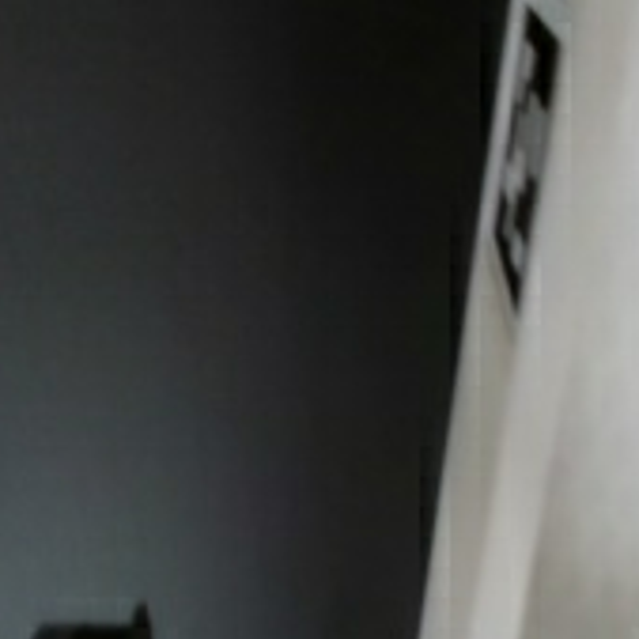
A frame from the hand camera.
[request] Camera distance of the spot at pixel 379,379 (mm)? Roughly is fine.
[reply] Roughly 108 millimetres
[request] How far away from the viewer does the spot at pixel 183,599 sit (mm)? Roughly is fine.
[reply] Roughly 125 millimetres
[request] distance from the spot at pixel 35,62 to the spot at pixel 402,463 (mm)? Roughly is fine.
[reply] Roughly 74 millimetres
